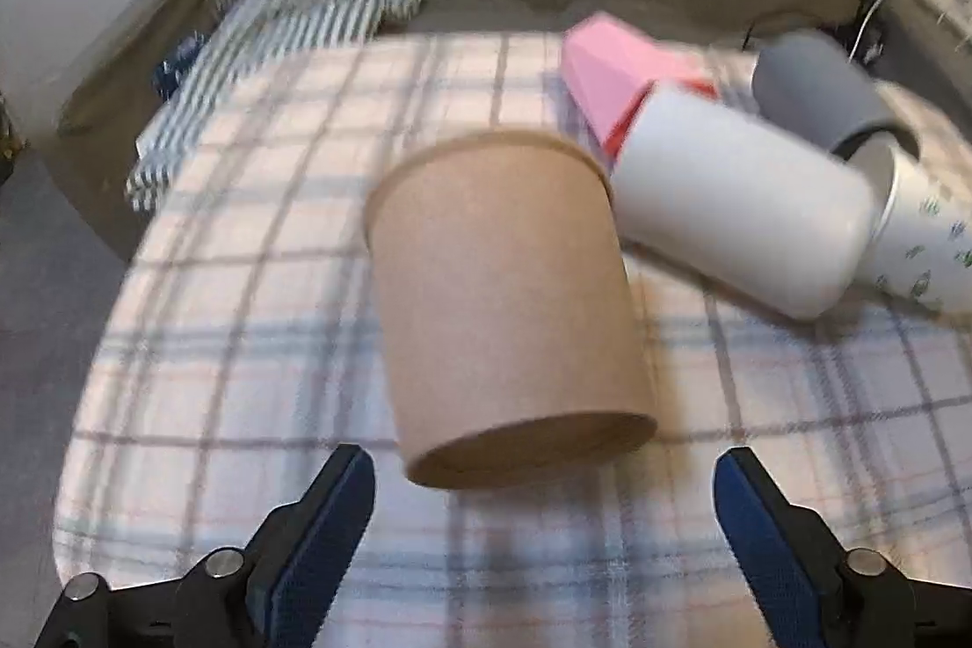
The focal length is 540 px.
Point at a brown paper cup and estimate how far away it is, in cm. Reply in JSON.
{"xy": [504, 299], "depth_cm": 13.2}
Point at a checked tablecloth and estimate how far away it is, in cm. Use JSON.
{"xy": [227, 376], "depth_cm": 19.2}
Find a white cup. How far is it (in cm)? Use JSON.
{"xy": [738, 214], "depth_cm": 19.2}
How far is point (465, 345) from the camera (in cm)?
12.9
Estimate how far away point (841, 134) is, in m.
0.225
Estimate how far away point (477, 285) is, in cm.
13.3
